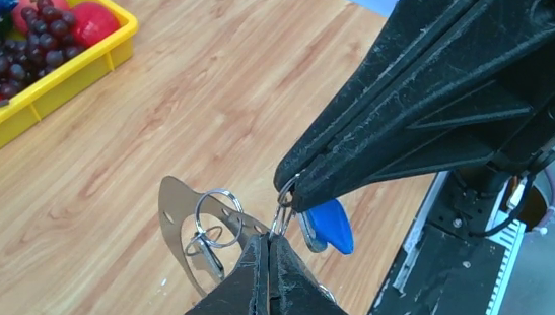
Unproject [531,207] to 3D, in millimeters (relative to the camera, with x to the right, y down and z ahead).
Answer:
(340, 68, 586)

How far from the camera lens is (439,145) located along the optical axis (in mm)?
150

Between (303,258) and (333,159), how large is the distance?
1.351 ft

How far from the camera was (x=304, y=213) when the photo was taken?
0.135m

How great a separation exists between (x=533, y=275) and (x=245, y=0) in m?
0.602

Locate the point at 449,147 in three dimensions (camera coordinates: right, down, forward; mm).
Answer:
(59, -3, 151)

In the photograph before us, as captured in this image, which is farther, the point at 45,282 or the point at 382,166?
the point at 45,282

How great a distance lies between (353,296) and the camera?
495 millimetres

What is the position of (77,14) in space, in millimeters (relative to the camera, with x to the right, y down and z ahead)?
(-269, -190, 598)

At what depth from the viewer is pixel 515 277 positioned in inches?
20.79

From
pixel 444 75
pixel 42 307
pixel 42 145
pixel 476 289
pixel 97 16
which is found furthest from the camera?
pixel 97 16

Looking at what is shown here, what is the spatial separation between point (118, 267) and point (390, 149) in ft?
1.417

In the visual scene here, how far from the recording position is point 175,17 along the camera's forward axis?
0.723m

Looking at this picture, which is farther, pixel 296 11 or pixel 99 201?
pixel 296 11

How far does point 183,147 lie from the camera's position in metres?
0.584

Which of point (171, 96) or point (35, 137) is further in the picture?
point (171, 96)

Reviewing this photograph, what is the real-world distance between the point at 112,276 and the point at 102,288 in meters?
0.015

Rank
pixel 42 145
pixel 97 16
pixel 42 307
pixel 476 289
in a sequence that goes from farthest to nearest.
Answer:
pixel 97 16 → pixel 42 145 → pixel 476 289 → pixel 42 307

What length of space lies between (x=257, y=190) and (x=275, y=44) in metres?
0.271

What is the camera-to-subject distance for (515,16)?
105 millimetres

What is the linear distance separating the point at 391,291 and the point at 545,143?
0.392 metres

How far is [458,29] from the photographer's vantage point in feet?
0.364

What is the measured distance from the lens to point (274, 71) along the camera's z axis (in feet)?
2.235
